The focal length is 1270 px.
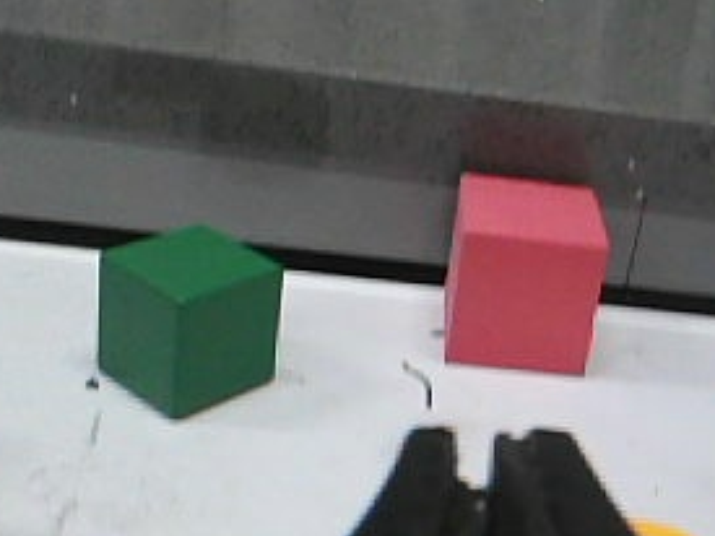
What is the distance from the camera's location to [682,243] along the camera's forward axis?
0.58 meters

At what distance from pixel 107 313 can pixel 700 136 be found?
262mm

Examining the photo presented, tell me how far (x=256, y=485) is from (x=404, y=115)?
0.19 m

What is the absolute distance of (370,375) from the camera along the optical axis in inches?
20.32

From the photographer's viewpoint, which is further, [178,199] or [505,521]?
[178,199]

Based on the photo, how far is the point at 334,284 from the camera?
58.4cm

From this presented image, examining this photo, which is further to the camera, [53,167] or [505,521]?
[53,167]

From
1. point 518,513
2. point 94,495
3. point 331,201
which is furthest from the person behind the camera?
point 331,201

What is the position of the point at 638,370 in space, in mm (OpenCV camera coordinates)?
(120, 44, 540)

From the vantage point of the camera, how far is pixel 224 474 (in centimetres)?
45.0

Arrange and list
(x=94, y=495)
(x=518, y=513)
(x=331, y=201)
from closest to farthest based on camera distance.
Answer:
(x=518, y=513)
(x=94, y=495)
(x=331, y=201)

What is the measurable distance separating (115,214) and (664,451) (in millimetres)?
271

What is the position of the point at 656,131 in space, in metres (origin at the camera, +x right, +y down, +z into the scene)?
(0.132, -0.060, 0.552)

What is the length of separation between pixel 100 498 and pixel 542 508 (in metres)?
0.35

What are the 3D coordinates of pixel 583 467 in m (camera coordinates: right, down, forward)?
(0.020, 0.018, 0.112)

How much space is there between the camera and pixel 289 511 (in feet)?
1.43

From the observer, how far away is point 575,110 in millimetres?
550

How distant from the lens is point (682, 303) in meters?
0.60

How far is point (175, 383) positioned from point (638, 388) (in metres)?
0.19

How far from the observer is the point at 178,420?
0.48 meters

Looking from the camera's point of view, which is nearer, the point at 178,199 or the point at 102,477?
the point at 102,477

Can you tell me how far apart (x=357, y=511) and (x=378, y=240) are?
184 mm

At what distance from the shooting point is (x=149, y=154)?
581 mm
